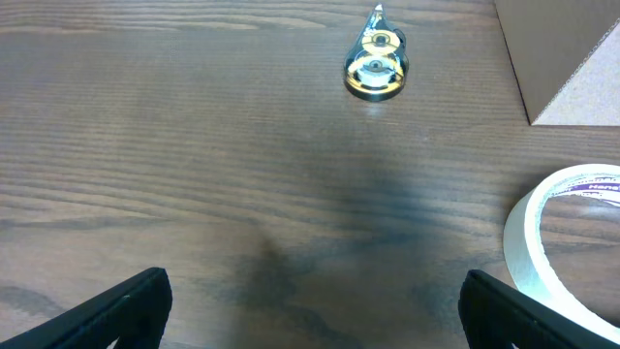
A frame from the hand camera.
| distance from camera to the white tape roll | 0.17 meters |
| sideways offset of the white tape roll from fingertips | right: 0.15 meters |
